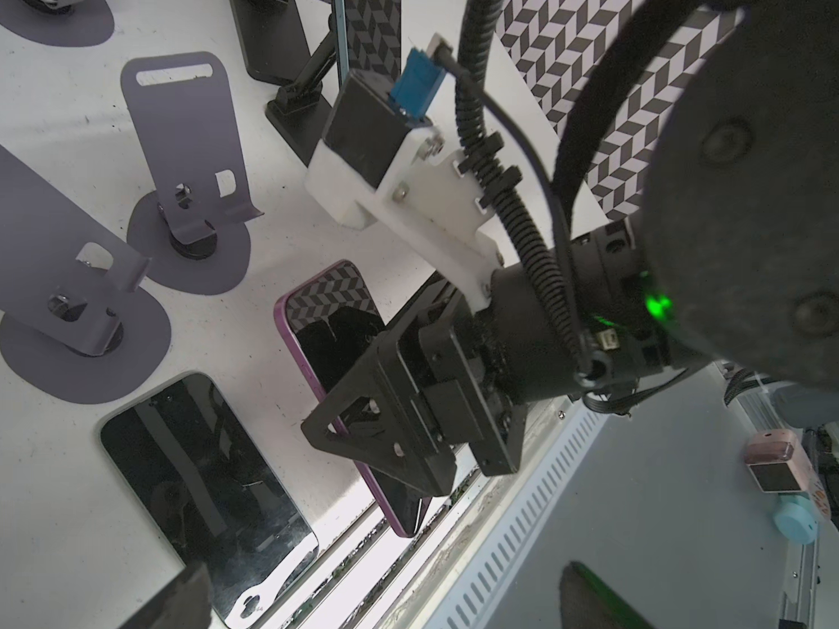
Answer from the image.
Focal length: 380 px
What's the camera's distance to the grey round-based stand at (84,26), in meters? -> Approximately 0.302 m.
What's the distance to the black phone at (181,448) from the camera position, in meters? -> Approximately 0.248 m.
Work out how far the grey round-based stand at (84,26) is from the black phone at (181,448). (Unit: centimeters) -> Approximately 32.6 cm.
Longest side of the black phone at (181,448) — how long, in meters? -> Approximately 0.148 m.
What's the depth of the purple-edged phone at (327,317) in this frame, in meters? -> Approximately 0.200 m.
